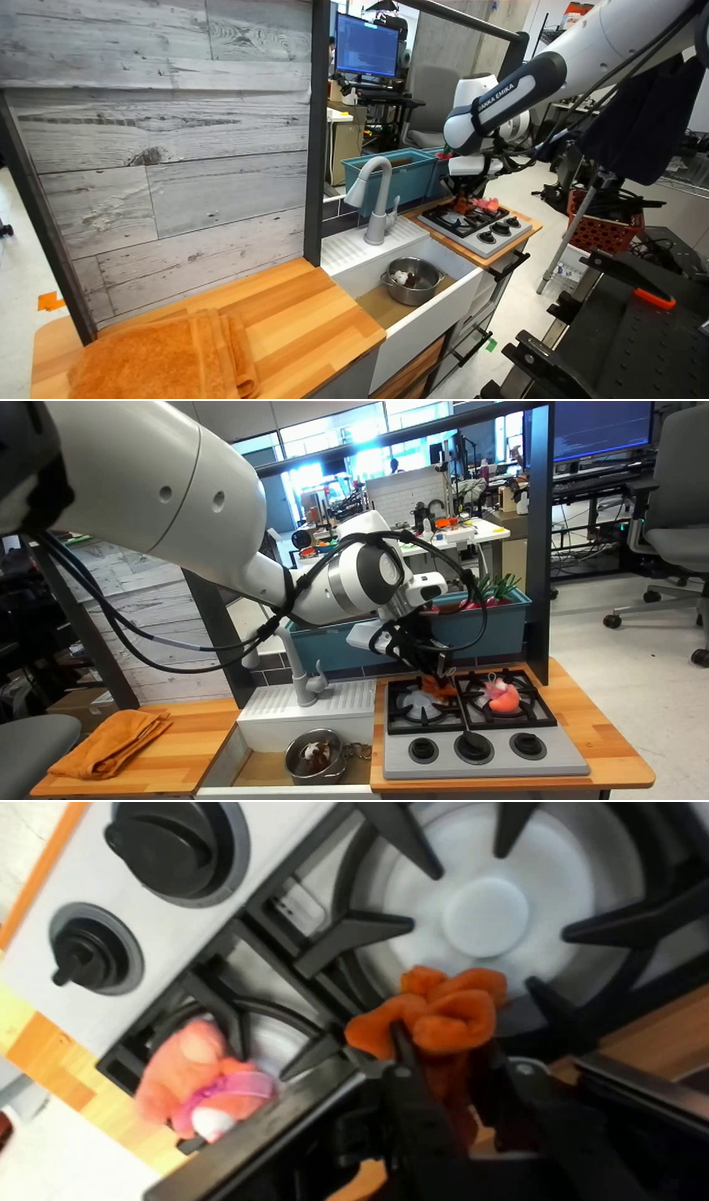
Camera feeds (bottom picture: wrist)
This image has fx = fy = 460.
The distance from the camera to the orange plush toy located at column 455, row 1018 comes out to 0.150 m.
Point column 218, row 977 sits 0.207 m from the camera.
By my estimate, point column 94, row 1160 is 1.247 m from the camera.
